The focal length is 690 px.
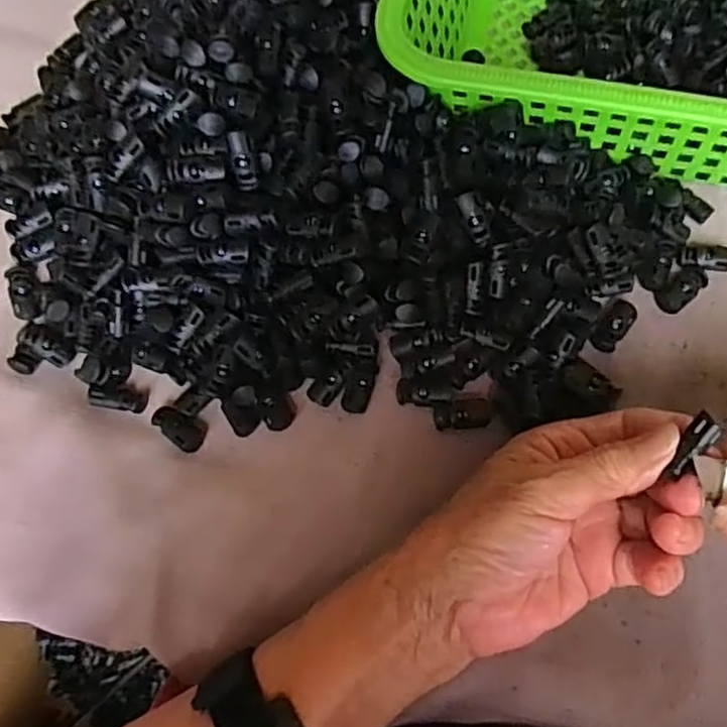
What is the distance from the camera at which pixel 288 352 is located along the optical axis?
343 mm

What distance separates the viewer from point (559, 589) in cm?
27.0

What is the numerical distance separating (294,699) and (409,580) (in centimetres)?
6.1

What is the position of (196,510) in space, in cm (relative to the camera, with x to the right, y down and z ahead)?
(-7.7, 7.0, 32.5)

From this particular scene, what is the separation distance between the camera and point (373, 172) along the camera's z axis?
0.355 meters

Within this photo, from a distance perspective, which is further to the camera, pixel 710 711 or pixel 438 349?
pixel 438 349

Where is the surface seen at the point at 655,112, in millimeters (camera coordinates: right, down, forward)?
(141, -119, 330)

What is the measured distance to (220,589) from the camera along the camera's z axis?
0.311 m

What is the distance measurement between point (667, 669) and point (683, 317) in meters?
0.172

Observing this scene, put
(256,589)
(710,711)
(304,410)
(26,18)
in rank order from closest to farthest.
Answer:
(710,711) → (256,589) → (304,410) → (26,18)

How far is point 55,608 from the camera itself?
1.067 ft

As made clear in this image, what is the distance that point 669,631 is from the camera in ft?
0.914

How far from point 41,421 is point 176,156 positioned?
0.479ft

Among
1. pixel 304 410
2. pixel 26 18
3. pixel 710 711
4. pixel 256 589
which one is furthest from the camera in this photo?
pixel 26 18

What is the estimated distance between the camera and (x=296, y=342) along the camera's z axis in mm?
342

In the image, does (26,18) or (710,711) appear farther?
(26,18)

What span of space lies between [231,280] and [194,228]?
0.029 metres

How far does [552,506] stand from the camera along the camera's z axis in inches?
9.81

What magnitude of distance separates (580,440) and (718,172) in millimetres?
182

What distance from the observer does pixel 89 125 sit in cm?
38.6

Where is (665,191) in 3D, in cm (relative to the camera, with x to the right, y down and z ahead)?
(16.0, -8.9, 36.0)

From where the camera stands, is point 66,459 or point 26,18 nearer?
point 66,459

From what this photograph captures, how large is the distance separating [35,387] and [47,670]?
22.38 inches
